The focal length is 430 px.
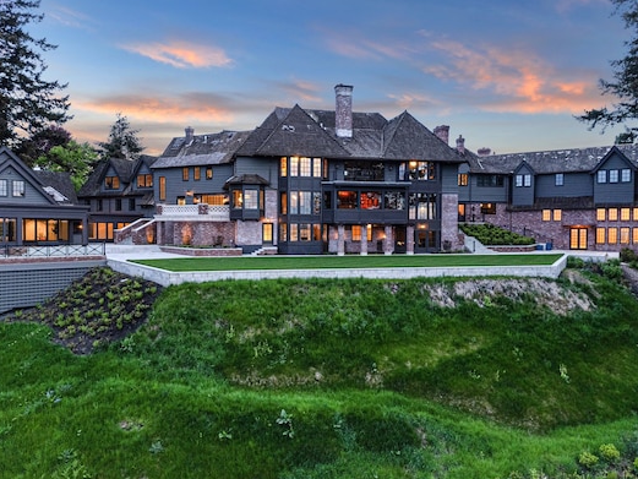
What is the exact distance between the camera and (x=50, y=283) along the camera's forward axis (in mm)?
21859

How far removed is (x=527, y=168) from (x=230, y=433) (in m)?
40.1

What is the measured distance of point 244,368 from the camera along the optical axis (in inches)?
551

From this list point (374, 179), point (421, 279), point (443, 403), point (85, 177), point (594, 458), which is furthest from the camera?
point (85, 177)

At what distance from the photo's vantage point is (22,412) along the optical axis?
12117 millimetres

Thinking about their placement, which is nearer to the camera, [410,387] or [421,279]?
[410,387]

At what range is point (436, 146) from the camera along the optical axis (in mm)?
35894

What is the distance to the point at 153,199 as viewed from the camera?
41.7m

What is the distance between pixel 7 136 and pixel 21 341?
96.2ft

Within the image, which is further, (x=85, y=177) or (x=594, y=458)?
(x=85, y=177)

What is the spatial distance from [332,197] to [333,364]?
19.7 m

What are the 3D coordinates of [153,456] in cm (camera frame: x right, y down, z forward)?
(-393, 515, 1024)

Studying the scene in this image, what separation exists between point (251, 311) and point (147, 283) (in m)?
5.83

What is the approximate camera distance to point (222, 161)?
116 ft

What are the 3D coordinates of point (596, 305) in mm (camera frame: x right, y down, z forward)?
(13126, 3119, 20547)

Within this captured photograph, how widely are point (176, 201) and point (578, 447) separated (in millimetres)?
34379

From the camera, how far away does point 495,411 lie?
13.6m

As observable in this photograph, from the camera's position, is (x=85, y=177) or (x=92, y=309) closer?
(x=92, y=309)

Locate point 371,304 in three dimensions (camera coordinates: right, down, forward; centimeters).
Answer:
(215, 265, 1774)

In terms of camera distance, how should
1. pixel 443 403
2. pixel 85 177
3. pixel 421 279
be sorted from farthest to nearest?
pixel 85 177 → pixel 421 279 → pixel 443 403

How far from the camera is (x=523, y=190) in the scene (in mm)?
42453

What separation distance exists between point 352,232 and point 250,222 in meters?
7.93

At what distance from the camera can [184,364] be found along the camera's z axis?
46.2ft
